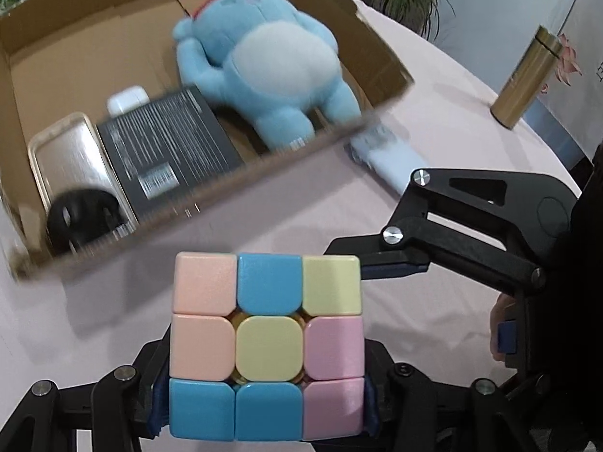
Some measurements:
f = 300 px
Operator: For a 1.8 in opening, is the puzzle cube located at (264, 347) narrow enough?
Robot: yep
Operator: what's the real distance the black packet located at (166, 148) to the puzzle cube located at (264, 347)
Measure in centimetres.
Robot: 18.2 cm
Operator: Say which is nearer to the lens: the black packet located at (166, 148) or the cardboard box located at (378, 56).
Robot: the black packet
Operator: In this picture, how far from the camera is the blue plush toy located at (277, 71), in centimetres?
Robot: 22.0 cm
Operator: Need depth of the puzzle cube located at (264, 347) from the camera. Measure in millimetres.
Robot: 75 mm
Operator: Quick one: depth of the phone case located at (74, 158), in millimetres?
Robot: 229 mm
